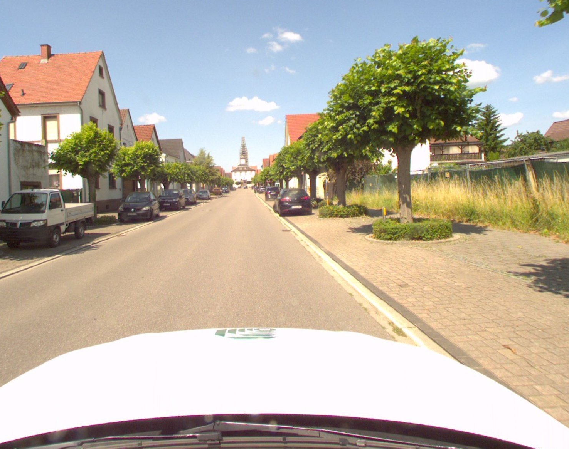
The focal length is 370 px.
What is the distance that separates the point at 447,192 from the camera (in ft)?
47.8

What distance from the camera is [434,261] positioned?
24.4 ft

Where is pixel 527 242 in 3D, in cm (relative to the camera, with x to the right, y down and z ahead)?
(513, 33, 882)

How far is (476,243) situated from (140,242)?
901 cm

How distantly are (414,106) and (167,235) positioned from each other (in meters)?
8.53

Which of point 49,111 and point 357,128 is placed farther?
point 49,111

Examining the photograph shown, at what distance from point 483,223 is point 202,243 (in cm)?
841

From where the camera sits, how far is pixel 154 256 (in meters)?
8.62

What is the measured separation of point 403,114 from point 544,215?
4.51 metres

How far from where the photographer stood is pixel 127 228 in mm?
15584

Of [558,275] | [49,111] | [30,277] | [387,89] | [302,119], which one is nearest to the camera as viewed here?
[558,275]

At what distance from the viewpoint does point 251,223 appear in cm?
1633

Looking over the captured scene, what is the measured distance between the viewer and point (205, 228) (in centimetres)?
1416

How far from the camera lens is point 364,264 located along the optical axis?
7.56 metres

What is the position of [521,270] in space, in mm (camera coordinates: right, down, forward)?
(3678, 684, 6507)

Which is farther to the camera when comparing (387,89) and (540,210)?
(540,210)

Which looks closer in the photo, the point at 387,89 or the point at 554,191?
the point at 387,89

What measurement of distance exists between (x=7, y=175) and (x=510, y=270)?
18.2 metres

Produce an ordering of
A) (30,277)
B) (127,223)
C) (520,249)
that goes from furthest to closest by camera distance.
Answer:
1. (127,223)
2. (520,249)
3. (30,277)

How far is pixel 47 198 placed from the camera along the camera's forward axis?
10.2 metres

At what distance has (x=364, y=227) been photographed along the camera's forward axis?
1313 centimetres

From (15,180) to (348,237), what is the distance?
596 inches

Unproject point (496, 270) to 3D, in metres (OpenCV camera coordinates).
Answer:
(3.32, 0.69, 6.53)
